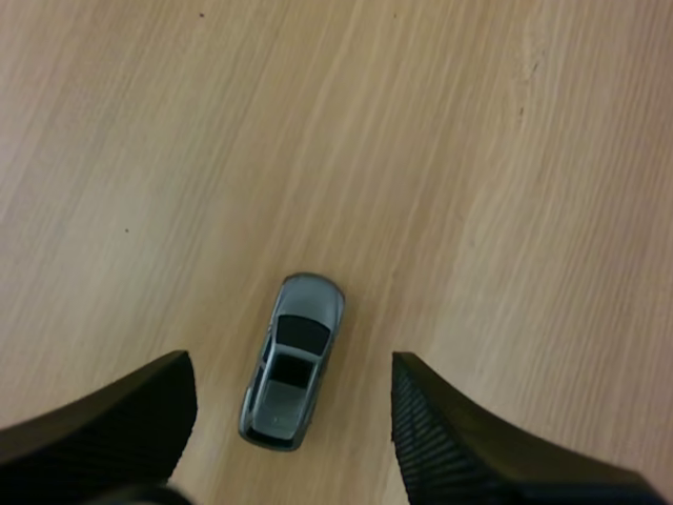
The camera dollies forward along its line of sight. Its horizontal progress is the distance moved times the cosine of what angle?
roughly 83 degrees
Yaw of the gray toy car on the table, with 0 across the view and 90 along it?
roughly 72 degrees
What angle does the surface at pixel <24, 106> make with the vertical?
roughly 90 degrees
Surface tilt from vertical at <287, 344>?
roughly 74 degrees
